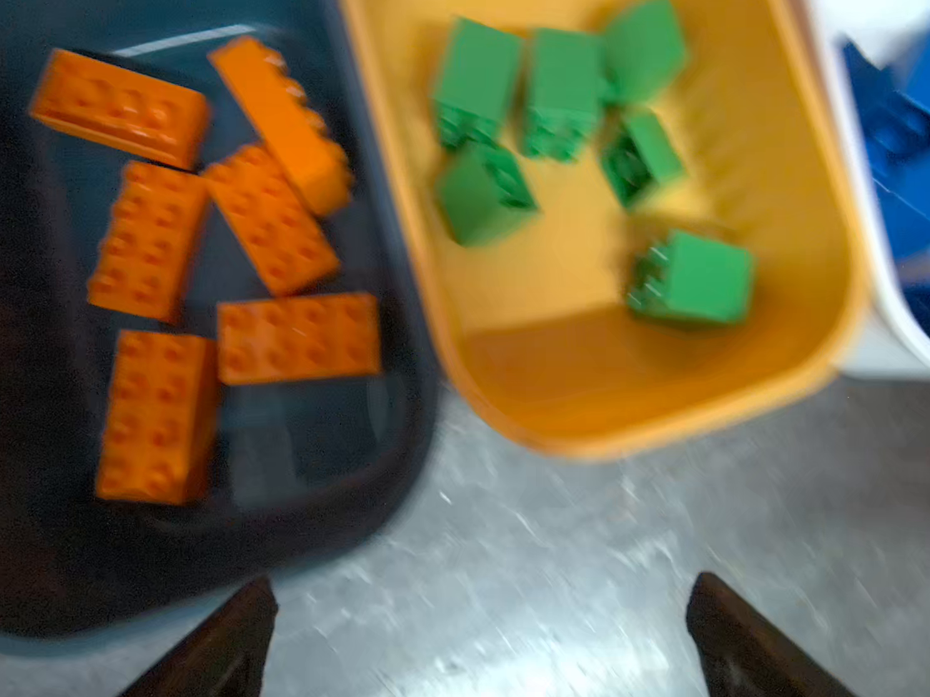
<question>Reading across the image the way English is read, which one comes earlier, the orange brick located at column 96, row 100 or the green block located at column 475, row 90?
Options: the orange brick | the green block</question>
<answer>the orange brick</answer>
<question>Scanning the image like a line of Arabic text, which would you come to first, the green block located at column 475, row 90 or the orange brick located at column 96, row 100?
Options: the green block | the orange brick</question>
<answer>the green block</answer>
